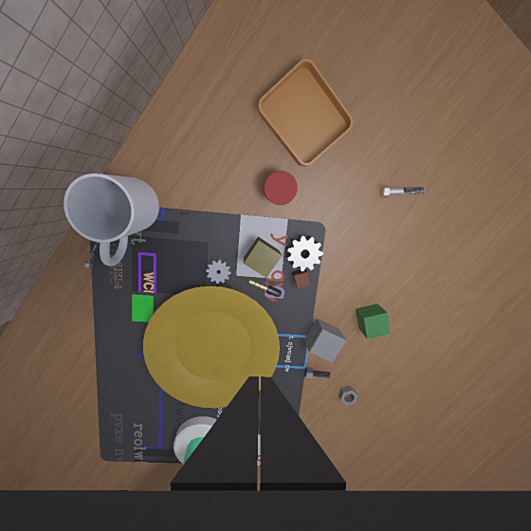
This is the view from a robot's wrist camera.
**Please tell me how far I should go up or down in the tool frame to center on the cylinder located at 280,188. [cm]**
9.5 cm up

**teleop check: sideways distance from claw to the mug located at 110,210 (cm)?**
20.3 cm left

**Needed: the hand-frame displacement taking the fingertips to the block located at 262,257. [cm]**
0.1 cm right, 0.6 cm up, 26.1 cm forward

